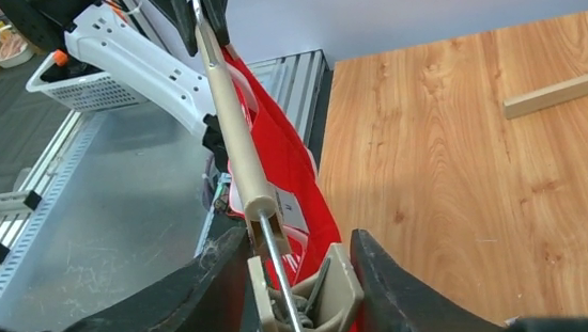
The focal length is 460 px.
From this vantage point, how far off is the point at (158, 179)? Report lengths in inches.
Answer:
30.6in or so.
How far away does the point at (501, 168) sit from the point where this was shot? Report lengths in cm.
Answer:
The point at (501, 168) sits about 54.4cm away.
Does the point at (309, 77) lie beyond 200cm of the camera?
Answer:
no
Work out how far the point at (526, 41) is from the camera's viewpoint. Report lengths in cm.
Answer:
Estimated at 67.5cm.
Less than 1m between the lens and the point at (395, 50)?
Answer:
yes
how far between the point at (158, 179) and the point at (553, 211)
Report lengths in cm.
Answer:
Just about 58.6cm.
